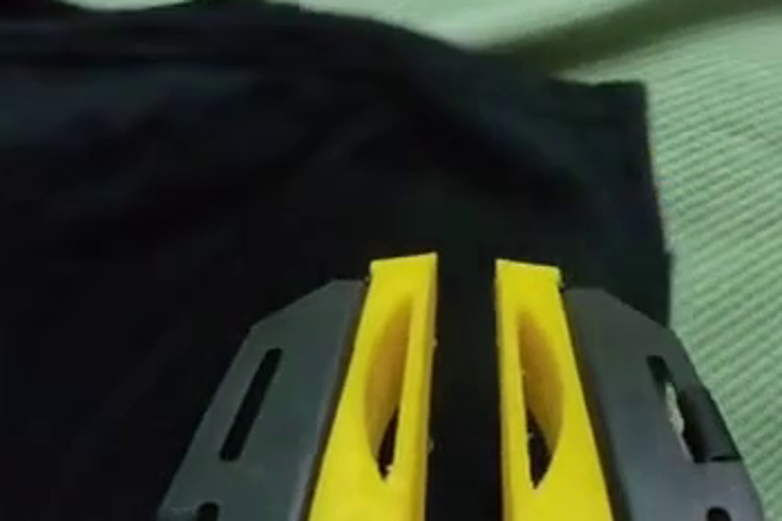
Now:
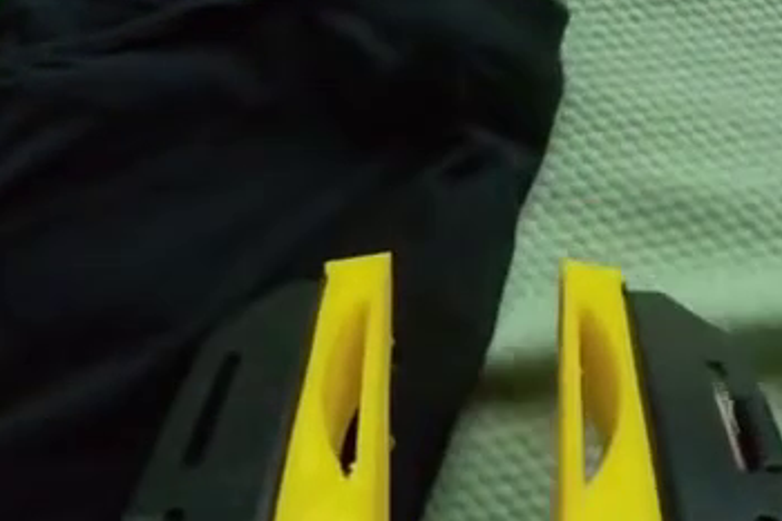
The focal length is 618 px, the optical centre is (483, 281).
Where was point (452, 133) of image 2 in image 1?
out of view
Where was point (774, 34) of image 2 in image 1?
out of view
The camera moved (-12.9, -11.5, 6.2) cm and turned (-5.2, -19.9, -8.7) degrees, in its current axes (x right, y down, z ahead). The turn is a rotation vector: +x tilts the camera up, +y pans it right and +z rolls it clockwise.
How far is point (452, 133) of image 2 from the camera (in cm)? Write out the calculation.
In image 1: out of view, so can't triangulate
Depth ~ 21.9 cm
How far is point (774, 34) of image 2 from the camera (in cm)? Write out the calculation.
In image 1: out of view, so can't triangulate
Depth ~ 23.1 cm
